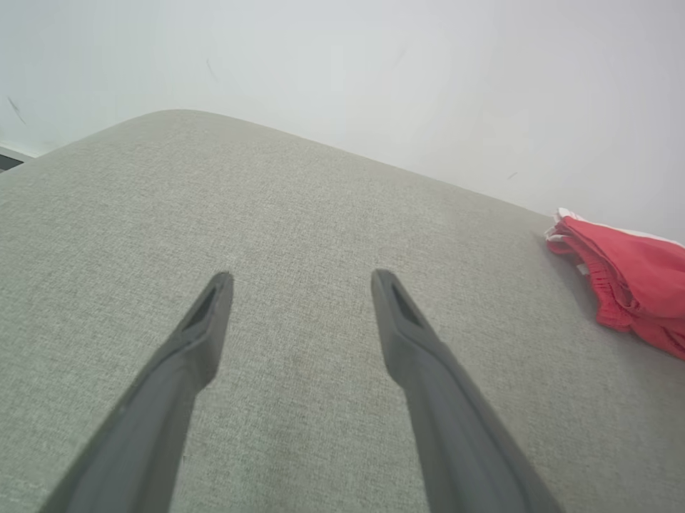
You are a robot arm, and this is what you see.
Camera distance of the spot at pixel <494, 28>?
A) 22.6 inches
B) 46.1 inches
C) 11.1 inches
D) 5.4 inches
A) 22.6 inches
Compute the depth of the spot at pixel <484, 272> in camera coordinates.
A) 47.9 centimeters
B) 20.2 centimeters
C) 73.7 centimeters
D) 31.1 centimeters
D) 31.1 centimeters
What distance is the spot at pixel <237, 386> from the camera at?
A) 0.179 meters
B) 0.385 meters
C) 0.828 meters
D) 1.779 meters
A) 0.179 meters
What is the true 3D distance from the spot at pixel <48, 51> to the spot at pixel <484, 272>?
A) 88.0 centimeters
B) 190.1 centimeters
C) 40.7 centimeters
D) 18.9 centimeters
A) 88.0 centimeters
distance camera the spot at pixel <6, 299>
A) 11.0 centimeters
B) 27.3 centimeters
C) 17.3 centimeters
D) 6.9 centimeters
C) 17.3 centimeters
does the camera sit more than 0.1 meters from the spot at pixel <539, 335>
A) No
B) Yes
B) Yes
